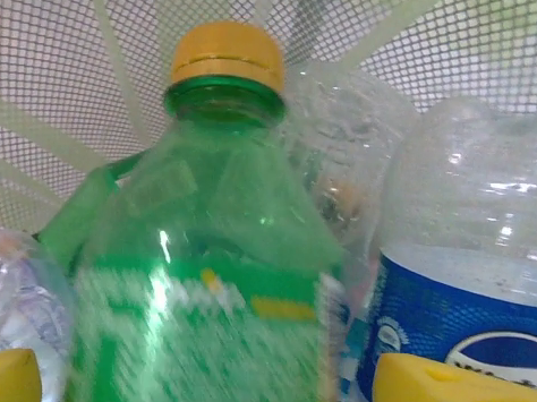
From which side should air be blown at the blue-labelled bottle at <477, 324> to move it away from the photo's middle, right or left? left
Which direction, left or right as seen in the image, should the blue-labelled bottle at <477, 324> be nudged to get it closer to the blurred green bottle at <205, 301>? left
